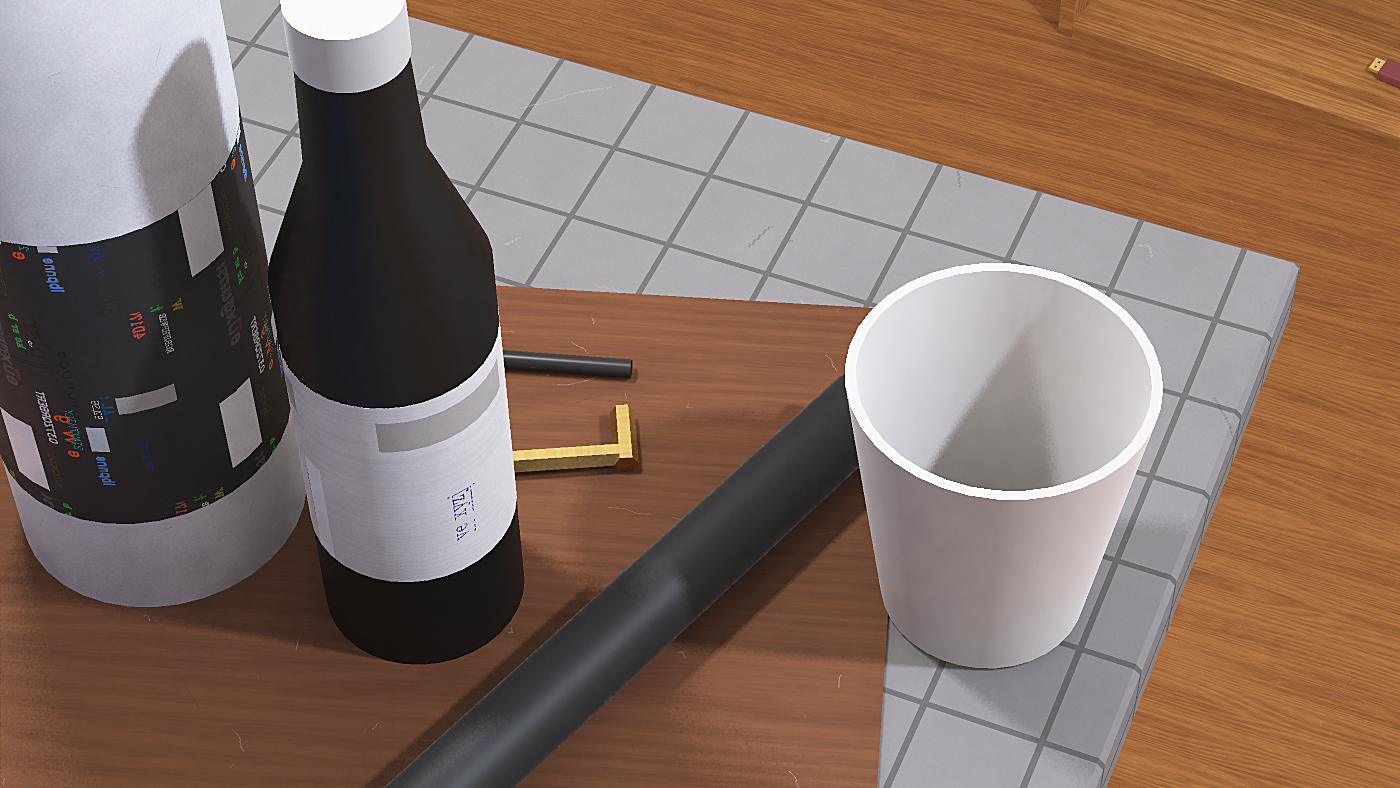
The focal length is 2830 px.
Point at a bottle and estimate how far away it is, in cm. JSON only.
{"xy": [392, 352], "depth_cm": 73.2}
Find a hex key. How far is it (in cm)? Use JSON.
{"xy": [587, 455], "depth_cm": 87.8}
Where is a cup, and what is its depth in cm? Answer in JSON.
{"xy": [998, 422], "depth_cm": 84.4}
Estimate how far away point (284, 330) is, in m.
0.744
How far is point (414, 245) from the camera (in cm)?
72.0
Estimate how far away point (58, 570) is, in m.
0.851
